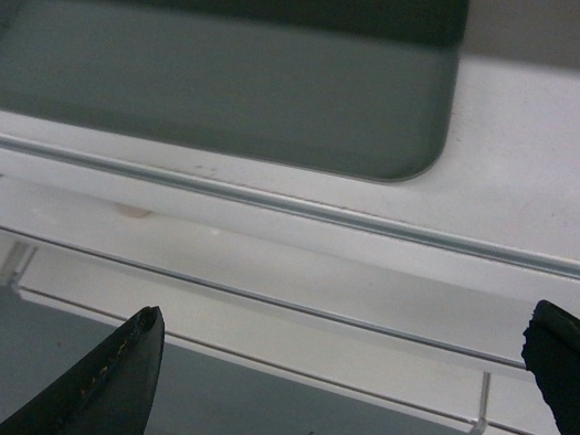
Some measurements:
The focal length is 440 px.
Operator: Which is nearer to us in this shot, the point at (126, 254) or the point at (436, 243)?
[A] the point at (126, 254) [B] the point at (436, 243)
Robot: B
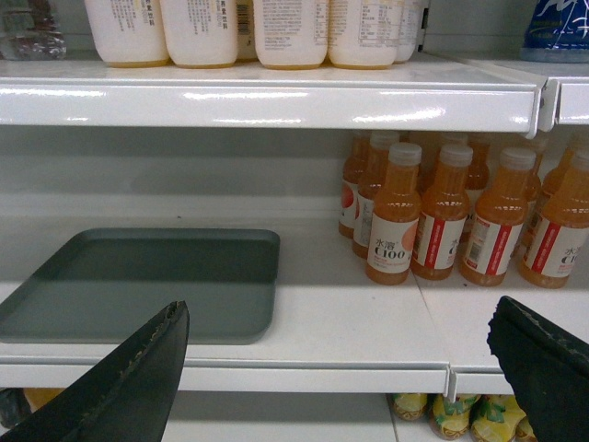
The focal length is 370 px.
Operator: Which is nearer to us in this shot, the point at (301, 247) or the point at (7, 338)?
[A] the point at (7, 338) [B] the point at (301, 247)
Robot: A
